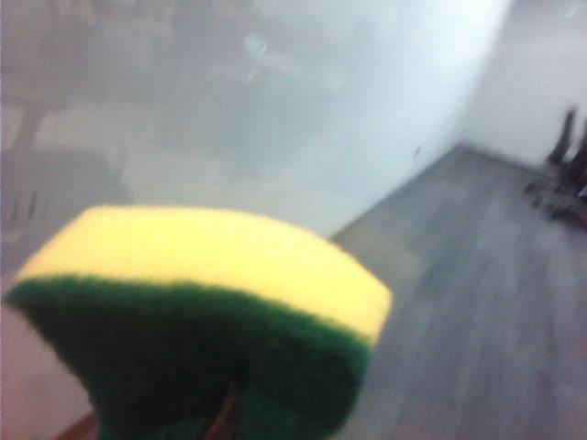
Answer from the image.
In camera coordinates, the spot at pixel (424, 254) has a depth of 2.38 m.
distance from the spot at pixel (536, 84) to the spot at pixel (395, 163) is roughly 2.60 m
The depth of the spot at pixel (395, 163) is 2.75 m.
Relative to the camera, the spot at pixel (385, 173) sits at a depth of 2.63 m.
In the real scene, the spot at pixel (551, 253) and the spot at pixel (403, 325) are separated by 1.69 m, point to point.
The range from the camera to the spot at pixel (548, 423) is 1.42 m.
The spot at pixel (536, 84) is at a depth of 4.32 m.
